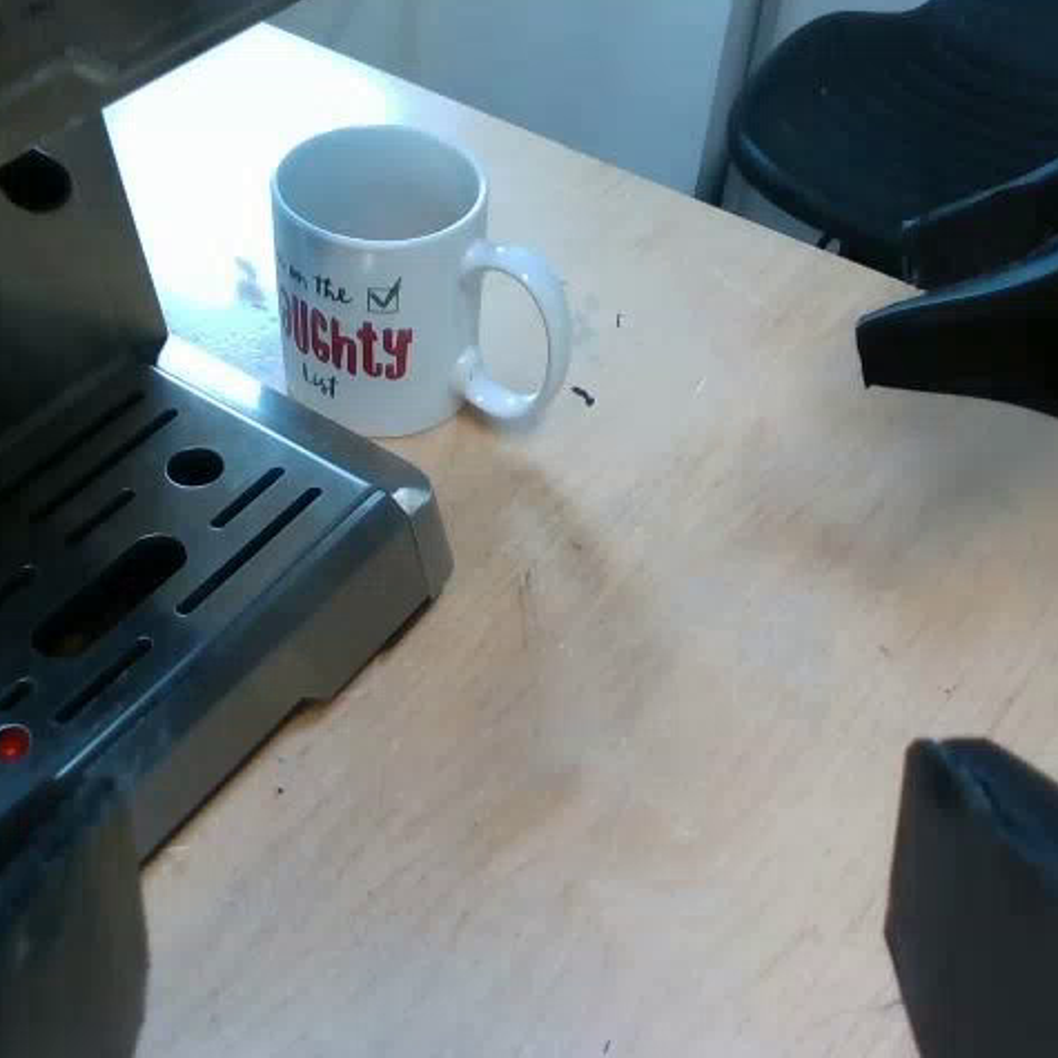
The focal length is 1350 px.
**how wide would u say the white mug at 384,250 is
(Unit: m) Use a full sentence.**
The true width of the white mug at 384,250 is 0.103 m.

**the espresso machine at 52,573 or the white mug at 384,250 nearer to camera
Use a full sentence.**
The nearer to the camera, of the espresso machine at 52,573 and the white mug at 384,250, is the espresso machine.

